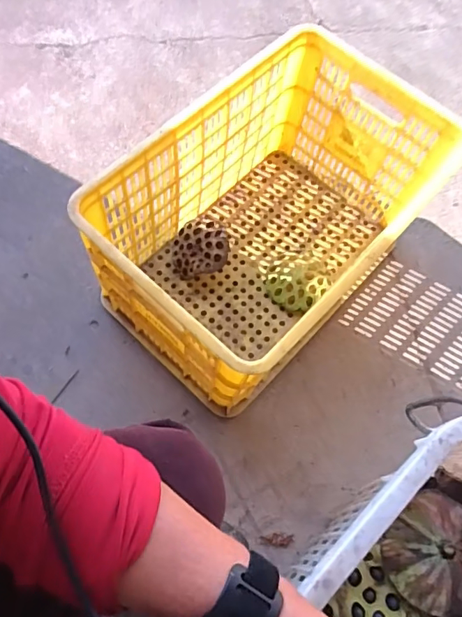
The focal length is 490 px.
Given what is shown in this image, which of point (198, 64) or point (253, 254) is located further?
point (198, 64)

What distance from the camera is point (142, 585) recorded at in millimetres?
291

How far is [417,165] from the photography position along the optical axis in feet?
3.00

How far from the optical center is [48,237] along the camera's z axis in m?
1.02

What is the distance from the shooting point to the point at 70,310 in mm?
947

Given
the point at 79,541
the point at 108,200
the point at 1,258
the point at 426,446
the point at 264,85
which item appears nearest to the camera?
the point at 79,541

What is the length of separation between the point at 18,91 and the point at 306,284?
0.85m

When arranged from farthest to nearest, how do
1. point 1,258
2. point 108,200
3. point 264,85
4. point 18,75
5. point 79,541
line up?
point 18,75, point 1,258, point 264,85, point 108,200, point 79,541

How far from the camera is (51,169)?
109.2 centimetres

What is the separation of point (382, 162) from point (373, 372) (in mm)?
397

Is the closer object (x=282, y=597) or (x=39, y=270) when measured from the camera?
(x=282, y=597)

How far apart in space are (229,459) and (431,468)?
1.337 feet

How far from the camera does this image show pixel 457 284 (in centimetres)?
104.4

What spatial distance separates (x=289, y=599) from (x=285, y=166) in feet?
3.17

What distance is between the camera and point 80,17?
1349mm

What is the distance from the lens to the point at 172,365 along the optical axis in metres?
0.91

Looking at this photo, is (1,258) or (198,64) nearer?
(1,258)

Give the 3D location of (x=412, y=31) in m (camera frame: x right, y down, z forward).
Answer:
(0.493, -0.763, 1.381)

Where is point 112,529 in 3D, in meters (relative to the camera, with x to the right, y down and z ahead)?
(-0.072, 0.133, 0.296)

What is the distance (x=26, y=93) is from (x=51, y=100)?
0.204ft

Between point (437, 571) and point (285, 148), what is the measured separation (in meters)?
0.86

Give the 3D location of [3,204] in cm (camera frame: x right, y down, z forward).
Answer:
(-50.3, -23.0, 105.2)

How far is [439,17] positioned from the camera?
4.652ft
